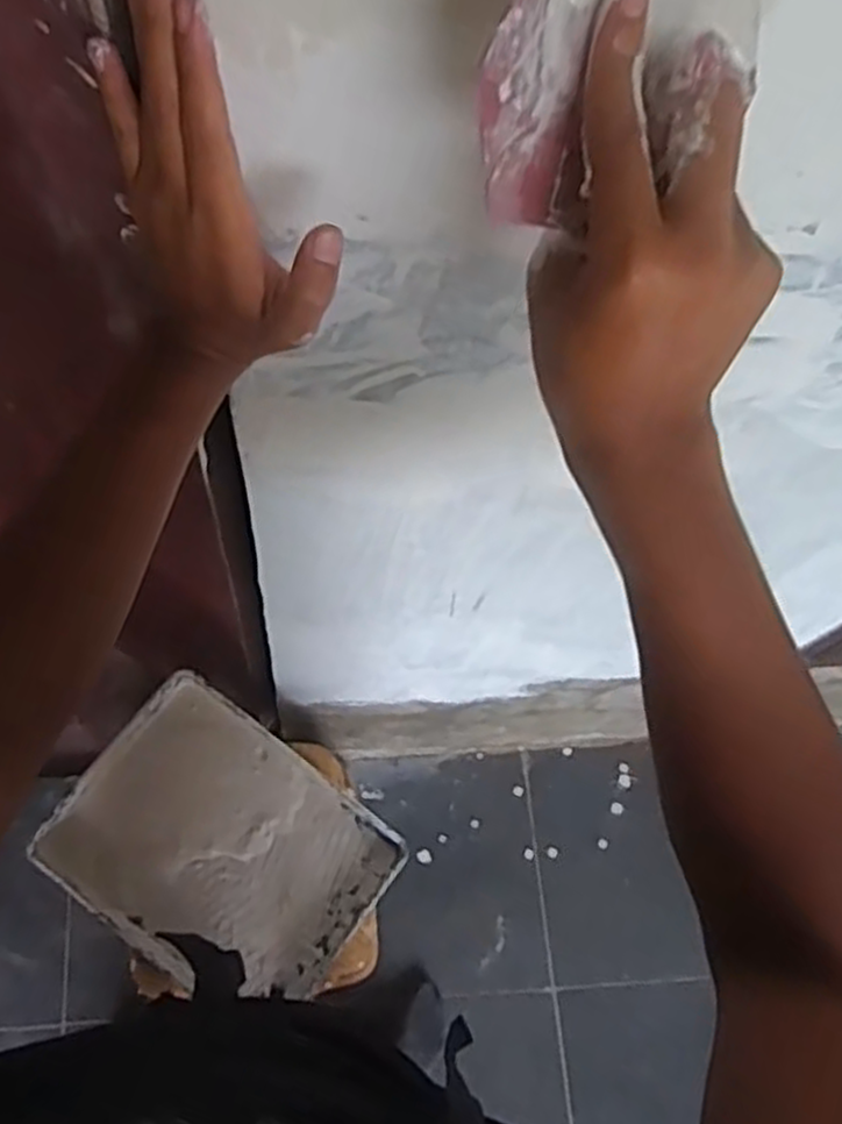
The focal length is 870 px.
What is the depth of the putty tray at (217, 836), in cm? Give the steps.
Edges: (100, 754), (344, 948)
True span ≈ 36.7 cm
Apparent span = √((344 - 100)² + (948 - 754)²) = 312 px
Depth = focal length · true span / apparent span = 870 · 36.7 / 312 = 102.3 cm
